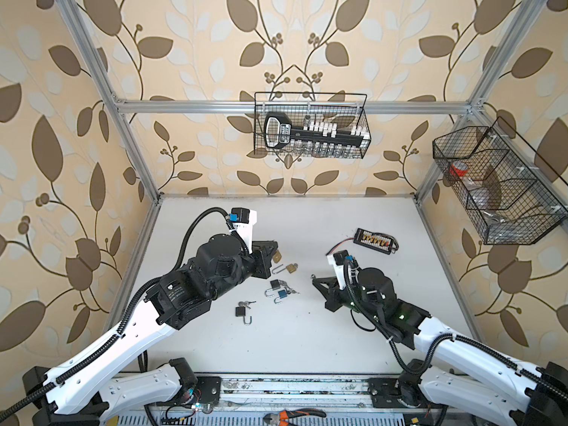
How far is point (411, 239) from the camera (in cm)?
107.7
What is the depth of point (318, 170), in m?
1.166
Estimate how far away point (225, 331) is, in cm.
137.3
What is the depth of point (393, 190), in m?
1.246
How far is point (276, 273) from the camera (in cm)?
99.4
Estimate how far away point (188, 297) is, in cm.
44.5
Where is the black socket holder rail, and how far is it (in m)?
(277, 135), 0.875 m
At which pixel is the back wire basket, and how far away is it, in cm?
(322, 130), 84.0 cm
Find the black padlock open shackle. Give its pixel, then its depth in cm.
(240, 311), 89.8 cm
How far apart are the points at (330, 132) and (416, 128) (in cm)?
39.6
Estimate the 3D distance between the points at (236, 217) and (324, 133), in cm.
45.4
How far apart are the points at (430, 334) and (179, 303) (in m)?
0.472
